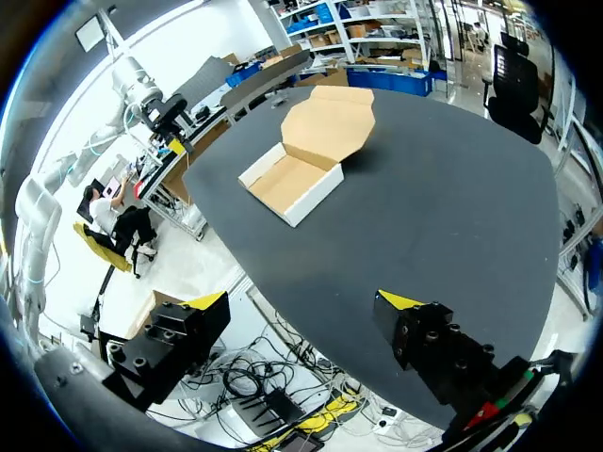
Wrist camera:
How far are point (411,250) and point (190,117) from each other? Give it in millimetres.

approx. 1732 millimetres

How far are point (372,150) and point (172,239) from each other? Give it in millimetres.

approx. 2237 millimetres

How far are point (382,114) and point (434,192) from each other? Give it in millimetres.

approx. 299 millimetres

